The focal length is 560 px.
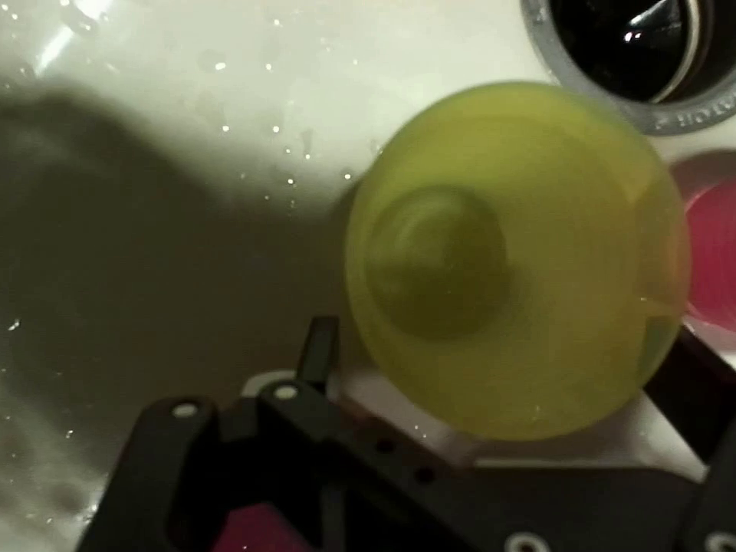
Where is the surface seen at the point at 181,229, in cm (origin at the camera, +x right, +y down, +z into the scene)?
(-6.3, -1.6, 19.1)

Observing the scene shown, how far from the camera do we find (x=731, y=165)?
0.701ft

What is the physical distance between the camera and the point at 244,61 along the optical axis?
0.19 metres

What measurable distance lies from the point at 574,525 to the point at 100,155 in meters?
0.18

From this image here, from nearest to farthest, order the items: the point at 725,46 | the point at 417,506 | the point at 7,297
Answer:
the point at 417,506
the point at 7,297
the point at 725,46

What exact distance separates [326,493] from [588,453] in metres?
0.15

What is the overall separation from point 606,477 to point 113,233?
0.538ft

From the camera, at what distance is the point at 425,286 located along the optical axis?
19.4 centimetres

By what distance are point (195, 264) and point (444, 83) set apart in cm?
10.7

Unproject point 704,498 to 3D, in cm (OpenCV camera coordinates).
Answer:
(4.6, 3.1, 7.6)

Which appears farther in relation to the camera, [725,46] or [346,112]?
[725,46]

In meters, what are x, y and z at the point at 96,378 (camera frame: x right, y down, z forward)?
(-0.090, 0.034, 0.190)

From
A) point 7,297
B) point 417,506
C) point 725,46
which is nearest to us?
point 417,506

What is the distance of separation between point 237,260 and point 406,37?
0.10 m

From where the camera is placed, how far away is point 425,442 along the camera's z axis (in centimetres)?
20.4

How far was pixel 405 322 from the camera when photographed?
195 millimetres

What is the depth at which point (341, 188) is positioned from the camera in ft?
0.64

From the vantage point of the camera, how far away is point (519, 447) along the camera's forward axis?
0.680ft

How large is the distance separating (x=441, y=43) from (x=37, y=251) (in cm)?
15.4

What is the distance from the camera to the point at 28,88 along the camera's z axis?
0.18 m

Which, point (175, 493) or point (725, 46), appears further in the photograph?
point (725, 46)

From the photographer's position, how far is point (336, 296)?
0.649 ft
